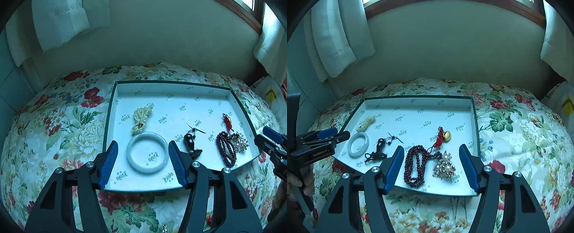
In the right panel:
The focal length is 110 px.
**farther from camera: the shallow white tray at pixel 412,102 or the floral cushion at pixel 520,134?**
Probably the shallow white tray.

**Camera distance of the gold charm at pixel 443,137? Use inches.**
It's 8.3 inches away.

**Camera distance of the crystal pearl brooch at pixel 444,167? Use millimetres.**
Maybe 162 millimetres.

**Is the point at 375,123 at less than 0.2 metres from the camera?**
No.

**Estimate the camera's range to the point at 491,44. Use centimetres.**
Roughly 31.6 centimetres.

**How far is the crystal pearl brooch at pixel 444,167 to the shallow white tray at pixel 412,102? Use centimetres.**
About 19.0 centimetres apart.

